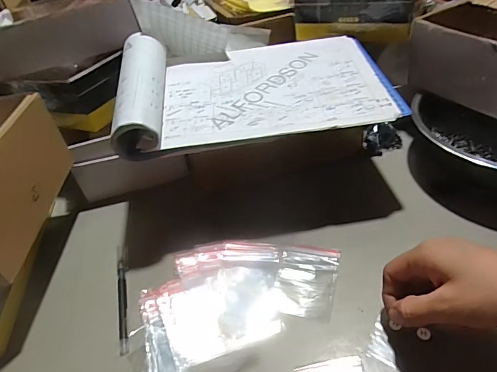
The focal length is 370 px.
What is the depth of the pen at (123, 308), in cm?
40.7
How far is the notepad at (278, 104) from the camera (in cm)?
46.5
